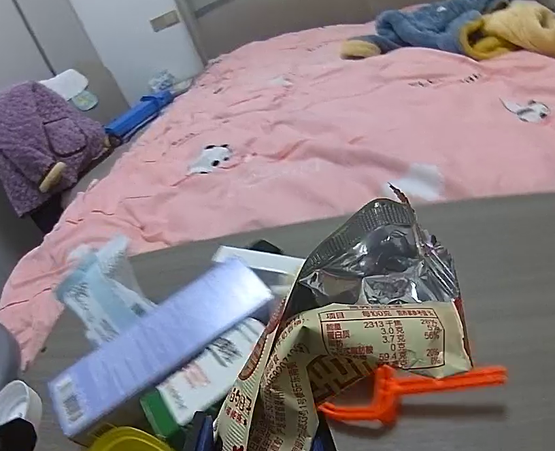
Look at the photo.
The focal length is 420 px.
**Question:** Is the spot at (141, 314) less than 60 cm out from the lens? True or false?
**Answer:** True.

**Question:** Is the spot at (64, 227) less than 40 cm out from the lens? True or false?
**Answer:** False.

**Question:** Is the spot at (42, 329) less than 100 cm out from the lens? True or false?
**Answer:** True.

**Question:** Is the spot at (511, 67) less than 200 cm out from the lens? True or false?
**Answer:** True.

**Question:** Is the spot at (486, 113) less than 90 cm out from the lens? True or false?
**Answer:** True.

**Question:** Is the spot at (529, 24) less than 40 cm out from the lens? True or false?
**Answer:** False.

